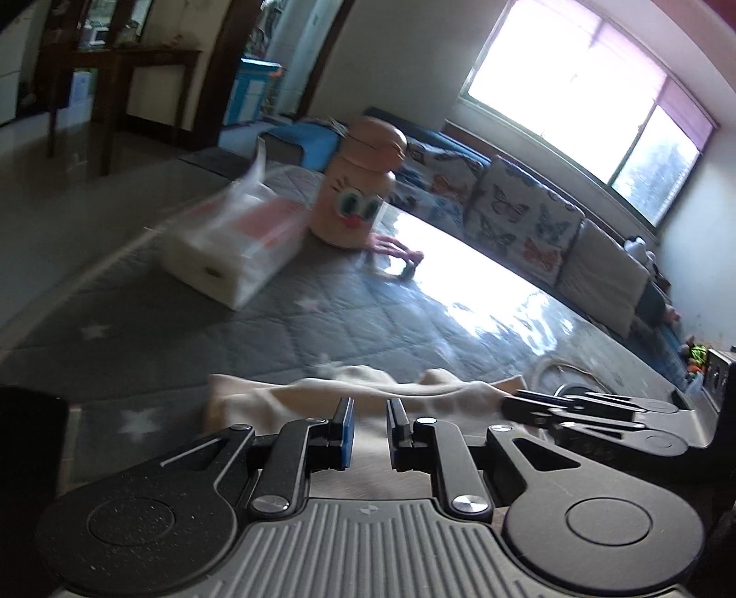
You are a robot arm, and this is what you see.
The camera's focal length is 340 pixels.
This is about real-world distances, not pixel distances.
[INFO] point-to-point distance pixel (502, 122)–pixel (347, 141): 2349 mm
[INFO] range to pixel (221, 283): 253 mm
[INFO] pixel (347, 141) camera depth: 336 mm
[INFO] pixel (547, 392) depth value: 372 mm
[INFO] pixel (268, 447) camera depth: 92 mm
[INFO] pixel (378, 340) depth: 316 mm
